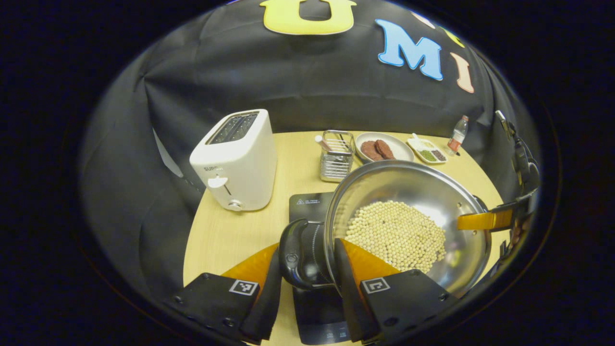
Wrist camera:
closer: the surface at (269, 64) or the surface at (371, 114) ... surface at (269, 64)
far object the surface at (349, 274) vs the surface at (212, 116) ... surface at (212, 116)
the surface at (332, 253) camera depth (centimetres) ... 12.1
